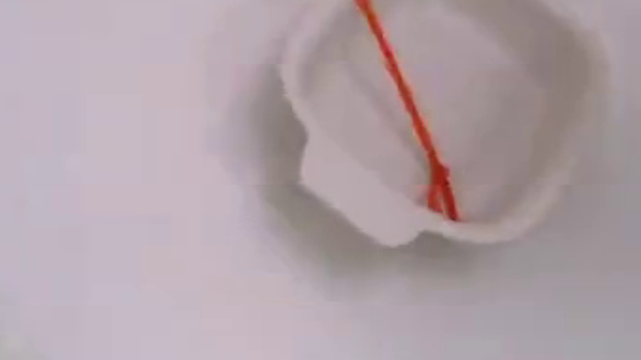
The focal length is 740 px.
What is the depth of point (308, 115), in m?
0.33
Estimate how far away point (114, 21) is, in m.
0.37
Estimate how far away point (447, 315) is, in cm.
34.0
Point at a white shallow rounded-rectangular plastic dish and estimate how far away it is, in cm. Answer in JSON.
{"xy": [508, 78], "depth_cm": 44.3}
